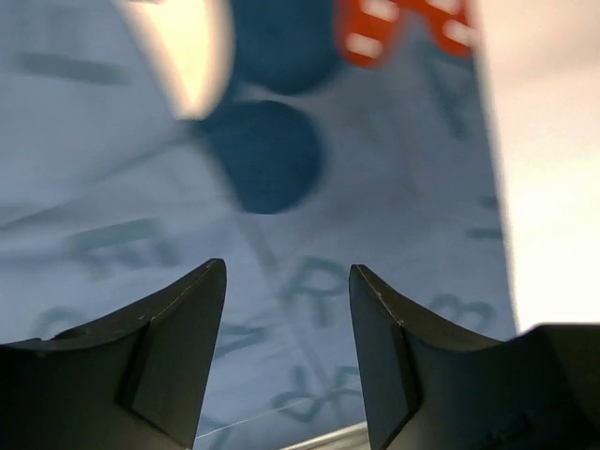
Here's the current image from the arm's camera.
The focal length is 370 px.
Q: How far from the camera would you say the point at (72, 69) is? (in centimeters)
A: The distance from the camera to the point at (72, 69) is 19.2cm.
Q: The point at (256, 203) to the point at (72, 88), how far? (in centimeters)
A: Measured in 3D, the distance from the point at (256, 203) to the point at (72, 88) is 11.7cm.
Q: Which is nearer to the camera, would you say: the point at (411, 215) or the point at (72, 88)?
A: In the depth comparison of the point at (411, 215) and the point at (72, 88), the closer one is the point at (72, 88).
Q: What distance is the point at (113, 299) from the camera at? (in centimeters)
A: The point at (113, 299) lies at roughly 24.8cm from the camera.
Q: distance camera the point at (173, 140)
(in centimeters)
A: Seen from the camera, the point at (173, 140) lies at a depth of 21.1cm.
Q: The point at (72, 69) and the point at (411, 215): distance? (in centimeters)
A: Going straight from the point at (72, 69) to the point at (411, 215) covers 21.3cm.
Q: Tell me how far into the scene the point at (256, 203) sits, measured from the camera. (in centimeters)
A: Seen from the camera, the point at (256, 203) lies at a depth of 23.0cm.
